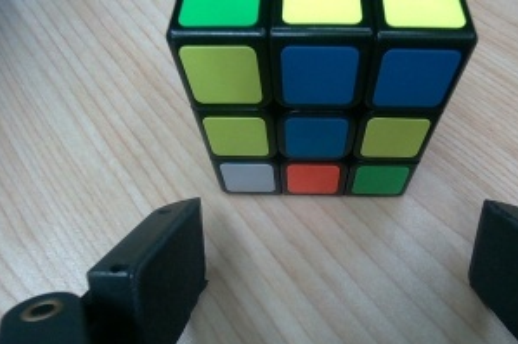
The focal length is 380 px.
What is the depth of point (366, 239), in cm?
10.8
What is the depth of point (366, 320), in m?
0.097
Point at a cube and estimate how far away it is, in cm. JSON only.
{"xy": [321, 95], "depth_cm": 7.7}
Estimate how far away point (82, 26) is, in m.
0.152
